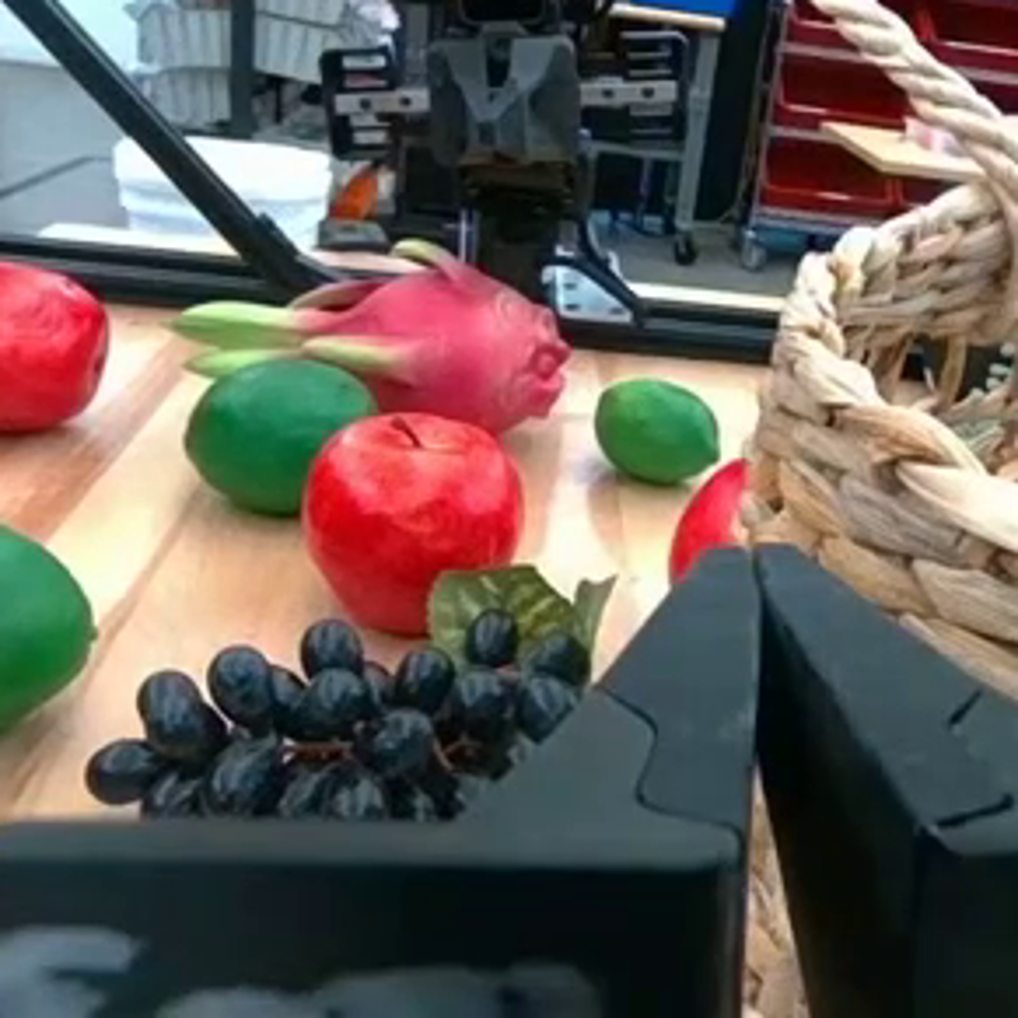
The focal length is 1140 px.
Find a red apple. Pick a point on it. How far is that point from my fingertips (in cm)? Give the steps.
Where the fingertips would meet: pixel (744, 587), depth ~ 10.9 cm
Red apple: pixel (414, 481), depth ~ 39.3 cm
Forward = object depth - fingertip depth = 39.3 - 10.9 = 28.4 cm
Right of the fingertips ~ -8.7 cm
Down from the fingertips ~ 1.1 cm
Total distance = sqrt(forward**2 + right**2 + down**2) = sqrt(28.4**2 + (-8.7)**2 + 1.1**2) = 29.7 cm
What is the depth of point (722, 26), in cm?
412.2
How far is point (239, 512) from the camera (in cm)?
48.3
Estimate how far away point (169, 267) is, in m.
0.75
